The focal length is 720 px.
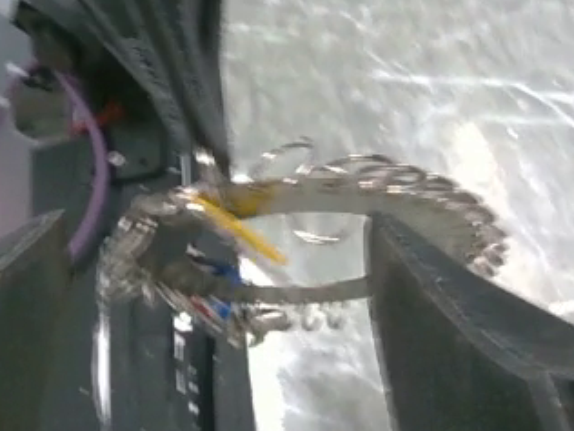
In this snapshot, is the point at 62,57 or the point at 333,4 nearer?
the point at 62,57

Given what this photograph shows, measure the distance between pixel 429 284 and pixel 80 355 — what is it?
1.456ft

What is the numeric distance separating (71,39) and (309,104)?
185mm

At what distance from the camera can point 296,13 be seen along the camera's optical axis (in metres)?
0.583

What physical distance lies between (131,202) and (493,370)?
48.7cm

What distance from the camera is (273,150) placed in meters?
0.541

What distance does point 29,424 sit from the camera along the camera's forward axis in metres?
0.123

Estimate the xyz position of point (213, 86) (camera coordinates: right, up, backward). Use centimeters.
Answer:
(-2.2, 3.8, -20.9)

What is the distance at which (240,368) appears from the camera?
487 mm

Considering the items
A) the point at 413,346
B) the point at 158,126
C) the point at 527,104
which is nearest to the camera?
the point at 413,346

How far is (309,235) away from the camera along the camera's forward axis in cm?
50.4

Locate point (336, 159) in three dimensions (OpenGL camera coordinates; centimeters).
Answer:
(3.6, 4.2, -52.8)

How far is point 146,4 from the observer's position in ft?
0.616

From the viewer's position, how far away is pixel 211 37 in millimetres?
229

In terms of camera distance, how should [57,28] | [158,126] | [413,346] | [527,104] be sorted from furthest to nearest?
[158,126]
[527,104]
[57,28]
[413,346]

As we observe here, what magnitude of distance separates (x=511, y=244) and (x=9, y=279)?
0.417 metres

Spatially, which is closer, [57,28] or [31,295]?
[31,295]

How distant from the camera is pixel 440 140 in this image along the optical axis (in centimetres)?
51.7

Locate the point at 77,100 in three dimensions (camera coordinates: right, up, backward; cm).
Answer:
(-17.2, 9.3, -56.9)

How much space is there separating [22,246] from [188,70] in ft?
0.301

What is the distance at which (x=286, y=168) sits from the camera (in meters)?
0.534

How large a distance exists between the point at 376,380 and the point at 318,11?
29.5 cm
